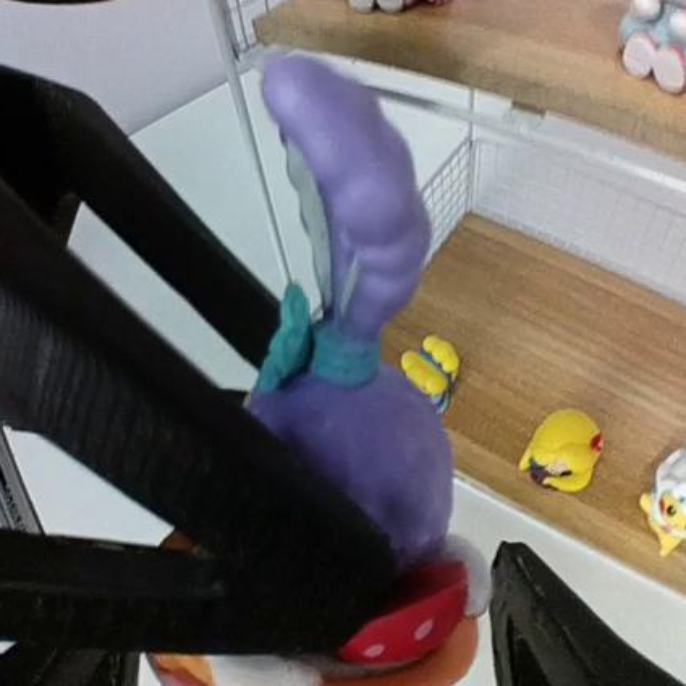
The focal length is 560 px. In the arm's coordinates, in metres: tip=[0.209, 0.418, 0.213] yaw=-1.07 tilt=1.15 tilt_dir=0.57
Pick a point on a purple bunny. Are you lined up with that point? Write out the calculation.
Purple bunny: pixel (345, 410)
Spot straight below the gripper: (313, 581)
Offset right in the picture ≈ 0.011 m
Offset up in the picture ≈ 0.016 m
Picture right, in the arm's axes = (cos(yaw), sin(yaw)) = (cos(-1.07), sin(-1.07)) = (0.480, -0.877)
Picture up, in the arm's axes = (-sin(yaw), cos(yaw)) = (0.877, 0.480)
Move = offset right · picture right + offset up · picture up = 0.011 · (0.480, -0.877) + 0.016 · (0.877, 0.480) = (0.019, -0.002) m
New position = tip + move = (0.209, 0.418) + (0.019, -0.002) = (0.228, 0.416) m
Distance to move = √(0.019² + (-0.002)²) = 0.019 m
Lined up (within 0.02 m)? 0.019 < 0.02, so yes
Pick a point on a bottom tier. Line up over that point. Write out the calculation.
Bottom tier: pixel (549, 330)
Spot straight below the gripper: (313, 581)
Offset right in the picture ≈ 0.127 m
Offset up in the picture ≈ 0.181 m
Picture right, in the arm's axes = (cos(yaw), sin(yaw)) = (cos(-1.07), sin(-1.07)) = (0.480, -0.877)
Picture up, in the arm's axes = (-sin(yaw), cos(yaw)) = (0.877, 0.480)
Move = offset right · picture right + offset up · picture up = 0.127 · (0.480, -0.877) + 0.181 · (0.877, 0.480) = (0.220, -0.024) m
New position = tip + move = (0.209, 0.418) + (0.220, -0.024) = (0.429, 0.394) m
Distance to move = √(0.220² + (-0.024)²) = 0.221 m
Lined up to begin with (within 0.02 m)? 0.221 ≥ 0.02, so no
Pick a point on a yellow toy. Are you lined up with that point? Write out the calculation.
Yellow toy: pixel (563, 452)
Spot straight below the gripper: (313, 581)
Offset right in the picture ≈ 0.099 m
Offset up in the picture ≈ 0.077 m
Picture right, in the arm's axes = (cos(yaw), sin(yaw)) = (cos(-1.07), sin(-1.07)) = (0.480, -0.877)
Picture up, in the arm's axes = (-sin(yaw), cos(yaw)) = (0.877, 0.480)
Move = offset right · picture right + offset up · picture up = 0.099 · (0.480, -0.877) + 0.077 · (0.877, 0.480) = (0.115, -0.050) m
New position = tip + move = (0.209, 0.418) + (0.115, -0.050) = (0.324, 0.368) m
Distance to move = √(0.115² + (-0.050)²) = 0.125 m
Lined up (within 0.02 m)? 0.125 ≥ 0.02, so no
